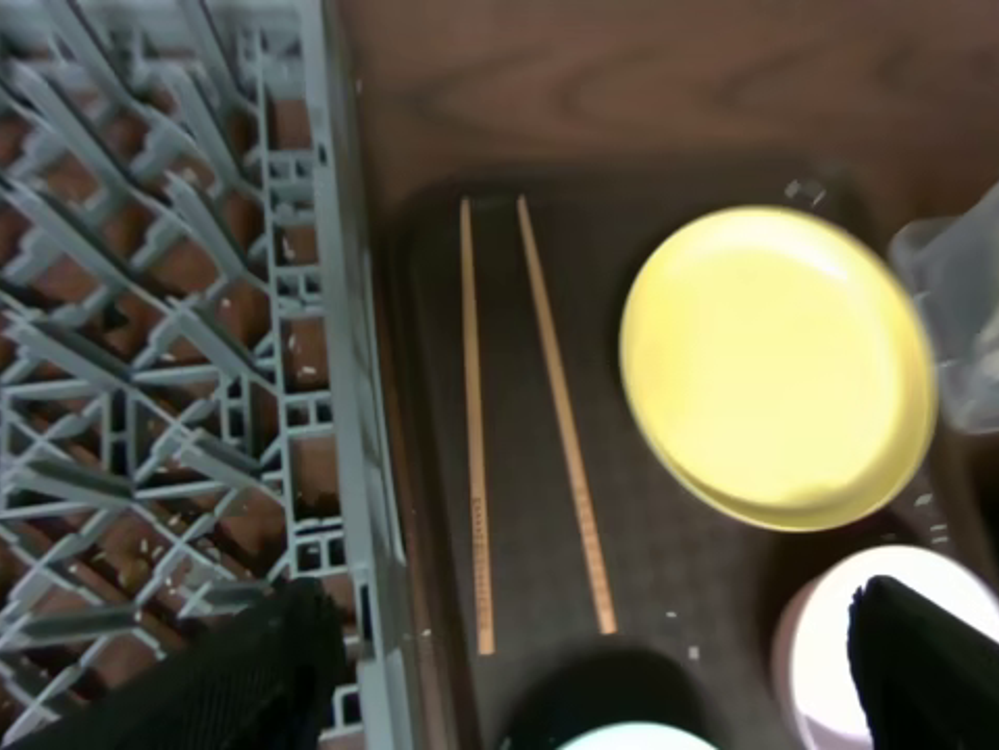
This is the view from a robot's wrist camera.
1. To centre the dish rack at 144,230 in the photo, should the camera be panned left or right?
left
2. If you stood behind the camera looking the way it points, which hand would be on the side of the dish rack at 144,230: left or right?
left
